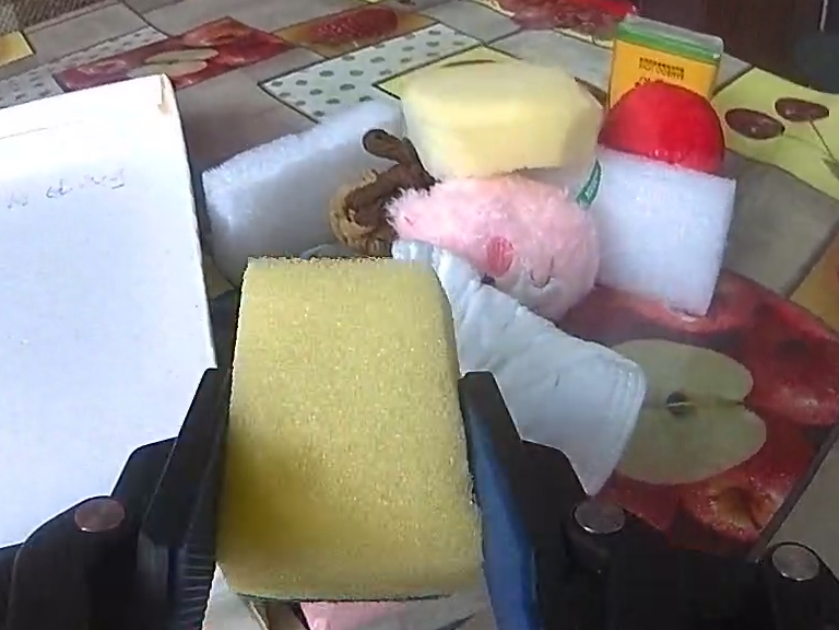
On the screen, to get to the white foam block at (659, 219), which vertical direction does the yellow sponge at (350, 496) need to take? up
Can you tell me if the yellow sponge is too wide for a gripper that opens to 79 mm? Answer yes or no. no
The yellow sponge is fixed in place; which horizontal direction should the pink plush be shifted to reach it? left
what move in the camera's directions, left/right, up/down and forward/back, gets the white foam block at (659, 219) to where the pink plush at (519, 233) is? 58 mm left / 5 mm down / 14 mm back
Is the pink plush closer to the camera or farther from it than the yellow sponge? farther
